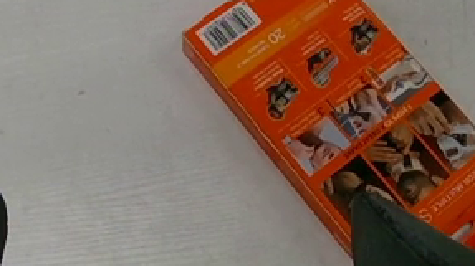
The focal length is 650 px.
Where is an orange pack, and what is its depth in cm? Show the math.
Location: (350, 116)
Endpoints: (283, 171), (418, 61)
Span in the image = sqrt((418 - 283)^2 + (171 - 61)^2) = 174 px
Real span: about 10.2 cm
Distance = focal length * real span / span in the image = 650 * 10.2 / 174 = 38.1 cm
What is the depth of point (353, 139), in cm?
35.6
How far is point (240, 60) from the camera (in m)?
0.37
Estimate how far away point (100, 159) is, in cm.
37.1
